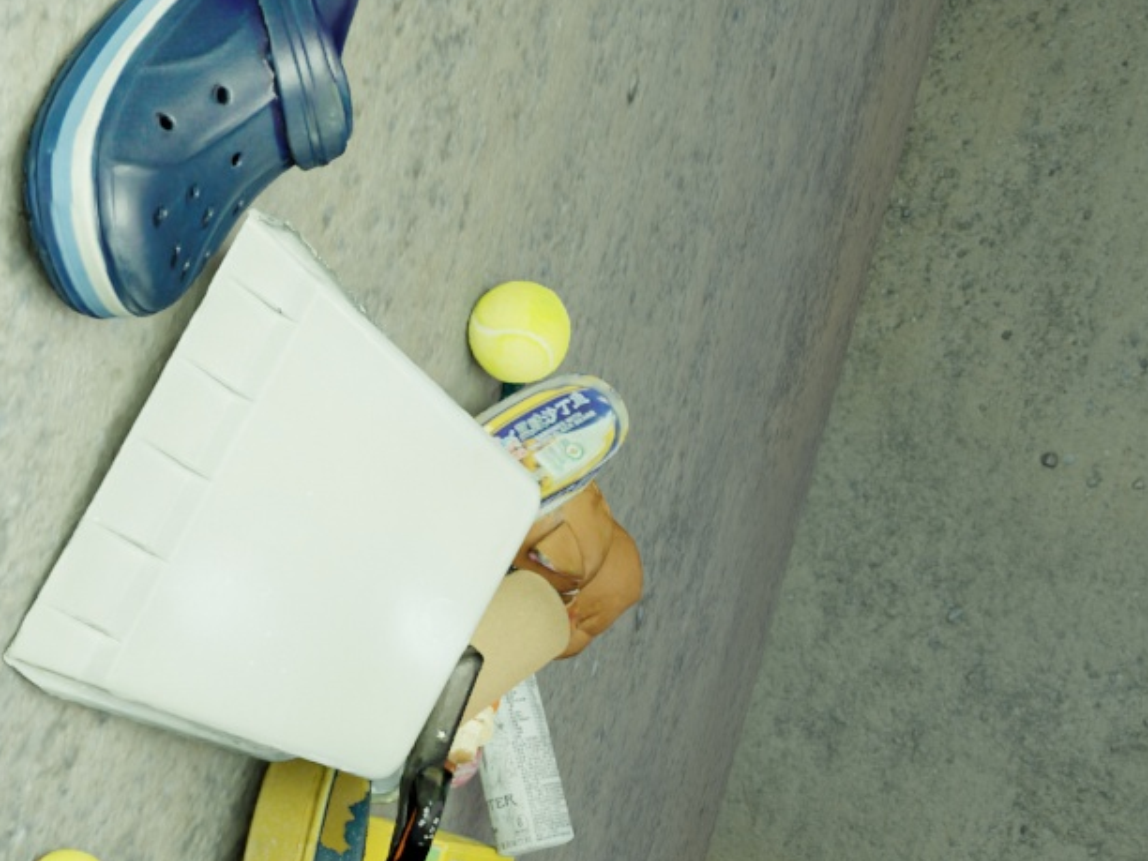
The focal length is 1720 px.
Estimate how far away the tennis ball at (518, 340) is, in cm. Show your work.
Edge pixels: (514, 280), (514, 387)
Real size ≈ 6.9 cm
Size in pixels = 387 − 280 = 107 px
Depth = focal length × real size / size in pixels = 1720 × 6.9 / 107 = 110.9 cm
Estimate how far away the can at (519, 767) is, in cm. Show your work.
Edge pixels: (506, 694), (541, 850)
Real size ≈ 11.9 cm
Size in pixels = √((541 − 506)² + (850 − 694)²) = 160 px
Depth = focal length × real size / size in pixels = 1720 × 11.9 / 160 = 127.9 cm
